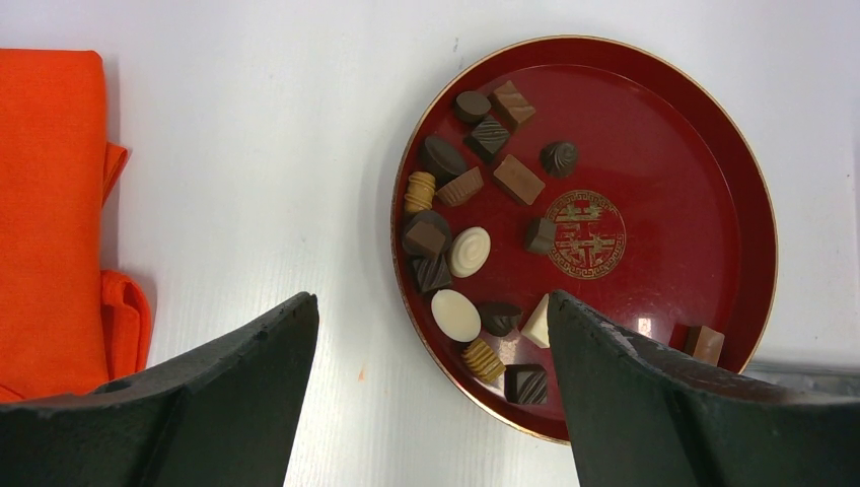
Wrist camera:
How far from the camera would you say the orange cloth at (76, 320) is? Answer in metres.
Roughly 0.260 m from the viewpoint.

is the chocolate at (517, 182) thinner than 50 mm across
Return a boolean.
True

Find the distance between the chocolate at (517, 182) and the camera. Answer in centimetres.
Roughly 31.8 cm from the viewpoint.

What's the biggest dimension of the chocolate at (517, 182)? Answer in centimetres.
My estimate is 3.7 cm.

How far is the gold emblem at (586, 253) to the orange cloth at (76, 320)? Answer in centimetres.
Around 34.2 cm, point to point.

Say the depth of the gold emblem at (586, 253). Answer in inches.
The camera is 13.3 in from the gold emblem at (586, 253).

